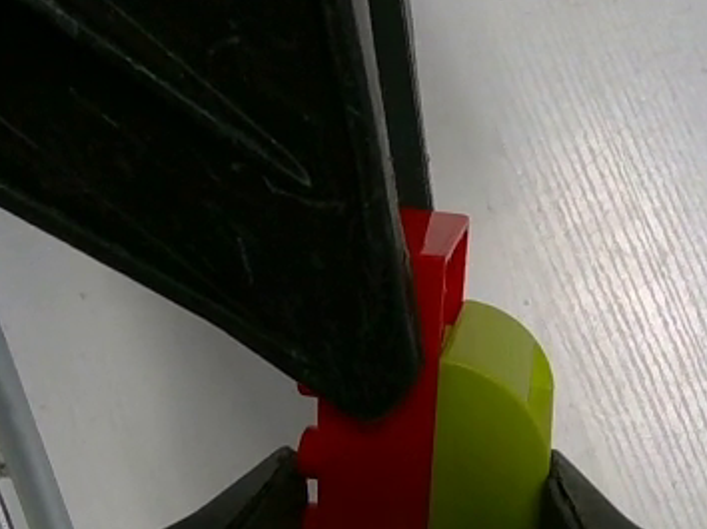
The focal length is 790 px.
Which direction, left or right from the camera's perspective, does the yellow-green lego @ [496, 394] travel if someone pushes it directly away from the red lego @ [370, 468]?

right

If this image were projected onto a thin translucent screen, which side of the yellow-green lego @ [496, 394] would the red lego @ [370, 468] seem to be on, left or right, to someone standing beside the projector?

left

